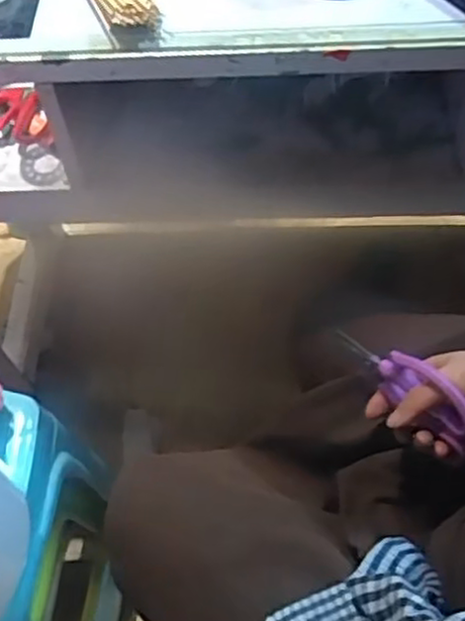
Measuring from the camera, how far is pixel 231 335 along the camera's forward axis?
4.426ft

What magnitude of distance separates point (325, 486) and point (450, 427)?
7.30 inches

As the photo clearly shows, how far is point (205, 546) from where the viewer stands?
547 mm

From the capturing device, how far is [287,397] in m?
1.31

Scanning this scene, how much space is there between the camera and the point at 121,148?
69.0cm

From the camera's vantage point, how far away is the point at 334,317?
1.40 m

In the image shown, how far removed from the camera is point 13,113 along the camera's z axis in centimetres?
73.1

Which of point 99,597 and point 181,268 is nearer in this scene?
point 99,597

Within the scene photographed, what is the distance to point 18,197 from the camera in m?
0.70

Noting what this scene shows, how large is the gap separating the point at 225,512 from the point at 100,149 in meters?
0.36

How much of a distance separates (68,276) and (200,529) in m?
0.83

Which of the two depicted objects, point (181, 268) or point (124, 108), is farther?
point (181, 268)

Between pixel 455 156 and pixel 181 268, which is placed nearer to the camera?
pixel 455 156

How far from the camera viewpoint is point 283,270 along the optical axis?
53.22 inches

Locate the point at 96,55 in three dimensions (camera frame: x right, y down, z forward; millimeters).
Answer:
(-109, -204, 548)

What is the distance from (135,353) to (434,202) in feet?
2.41

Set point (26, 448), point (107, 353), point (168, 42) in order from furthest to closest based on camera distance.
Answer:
point (107, 353) > point (26, 448) > point (168, 42)

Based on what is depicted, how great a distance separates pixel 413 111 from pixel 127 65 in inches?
12.18

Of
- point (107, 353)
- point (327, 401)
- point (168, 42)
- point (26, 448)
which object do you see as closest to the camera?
point (168, 42)

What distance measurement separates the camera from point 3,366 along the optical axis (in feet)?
3.73

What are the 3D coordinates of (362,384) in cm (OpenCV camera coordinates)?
(11.8, 6.6, 64.4)

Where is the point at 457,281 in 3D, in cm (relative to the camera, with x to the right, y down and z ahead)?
(44.9, -5.9, 140.7)

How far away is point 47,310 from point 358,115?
756 mm
